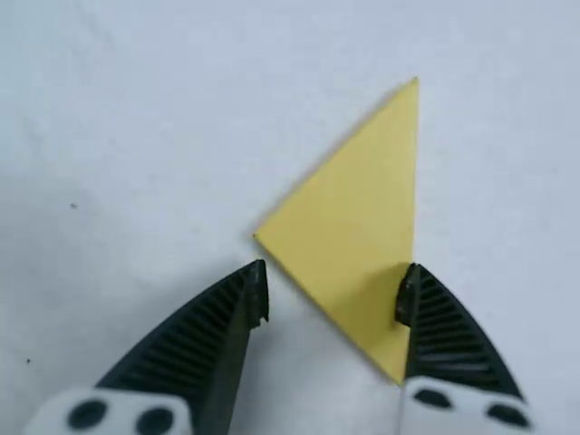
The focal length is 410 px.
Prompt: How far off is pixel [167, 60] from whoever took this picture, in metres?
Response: It's 0.144 metres away.

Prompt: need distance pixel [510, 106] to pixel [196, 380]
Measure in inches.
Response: Estimated: 5.7 inches.

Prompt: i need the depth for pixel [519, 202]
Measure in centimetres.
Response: Pixel [519, 202] sits about 15.5 centimetres away.

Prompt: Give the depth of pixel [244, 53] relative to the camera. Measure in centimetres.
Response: I'd say 14.6 centimetres.

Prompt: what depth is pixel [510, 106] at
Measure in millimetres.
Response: Looks like 155 millimetres.

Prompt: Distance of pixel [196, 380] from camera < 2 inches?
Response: No.

